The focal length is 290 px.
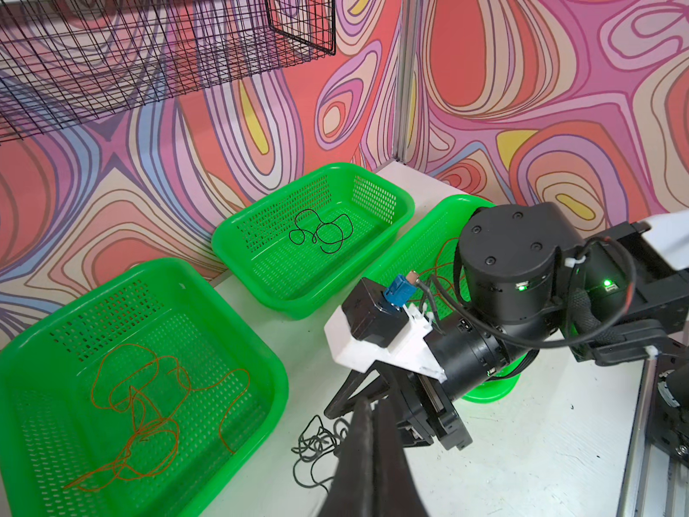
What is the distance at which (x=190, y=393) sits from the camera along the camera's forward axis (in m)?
0.480

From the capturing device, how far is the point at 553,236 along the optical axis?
167 millimetres

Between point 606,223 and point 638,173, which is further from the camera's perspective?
point 606,223

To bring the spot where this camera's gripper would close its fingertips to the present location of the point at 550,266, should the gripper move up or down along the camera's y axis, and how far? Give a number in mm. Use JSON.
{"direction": "up", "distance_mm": 45}

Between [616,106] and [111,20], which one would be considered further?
[616,106]

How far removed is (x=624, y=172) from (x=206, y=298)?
0.840m

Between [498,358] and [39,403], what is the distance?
23.29 inches

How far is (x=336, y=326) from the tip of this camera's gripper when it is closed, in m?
0.097

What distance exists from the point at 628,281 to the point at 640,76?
1.772 ft

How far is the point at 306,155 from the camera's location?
0.697 m

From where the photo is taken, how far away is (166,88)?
0.457 meters

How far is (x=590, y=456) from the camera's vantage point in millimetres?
381

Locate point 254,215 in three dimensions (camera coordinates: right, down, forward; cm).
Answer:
(-18.6, -8.5, 62.7)

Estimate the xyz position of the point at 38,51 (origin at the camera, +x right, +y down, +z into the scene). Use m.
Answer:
(-0.347, -0.221, 0.360)

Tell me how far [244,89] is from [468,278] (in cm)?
52.2

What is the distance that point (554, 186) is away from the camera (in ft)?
2.168

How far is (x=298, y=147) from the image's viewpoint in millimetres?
670

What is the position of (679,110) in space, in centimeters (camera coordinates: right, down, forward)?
(58.9, -24.4, 45.0)

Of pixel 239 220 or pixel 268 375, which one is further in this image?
pixel 239 220

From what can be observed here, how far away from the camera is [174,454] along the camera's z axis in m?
0.426

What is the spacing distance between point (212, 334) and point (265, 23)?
20.13 inches

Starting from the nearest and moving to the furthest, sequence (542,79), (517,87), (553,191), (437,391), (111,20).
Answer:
(437,391), (111,20), (542,79), (517,87), (553,191)

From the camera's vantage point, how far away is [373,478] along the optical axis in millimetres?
63

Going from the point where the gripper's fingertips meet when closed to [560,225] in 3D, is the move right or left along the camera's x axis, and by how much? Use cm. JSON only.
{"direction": "right", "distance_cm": 12.7}

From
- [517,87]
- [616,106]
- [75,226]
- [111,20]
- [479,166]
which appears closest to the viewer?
[111,20]

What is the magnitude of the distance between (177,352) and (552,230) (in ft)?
1.877

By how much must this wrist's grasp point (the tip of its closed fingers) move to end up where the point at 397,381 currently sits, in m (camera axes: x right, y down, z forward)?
(0.034, 0.038, 0.125)
